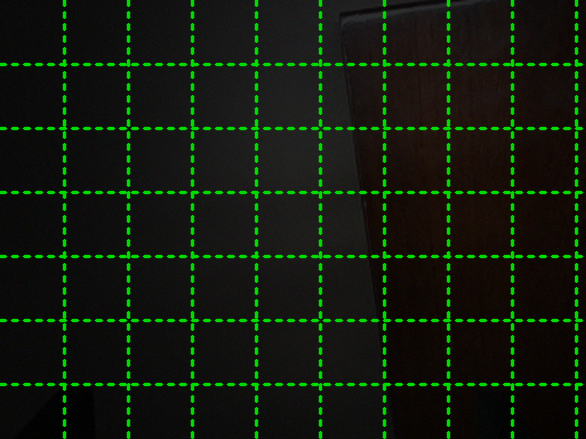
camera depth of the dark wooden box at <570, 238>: 0.384 meters
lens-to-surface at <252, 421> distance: 0.665 meters
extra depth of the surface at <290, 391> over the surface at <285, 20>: 0.096 meters
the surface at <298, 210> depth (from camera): 0.604 meters
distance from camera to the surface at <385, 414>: 0.655 meters
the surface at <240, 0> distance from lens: 0.556 meters
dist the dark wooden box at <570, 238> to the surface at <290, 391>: 0.355 meters
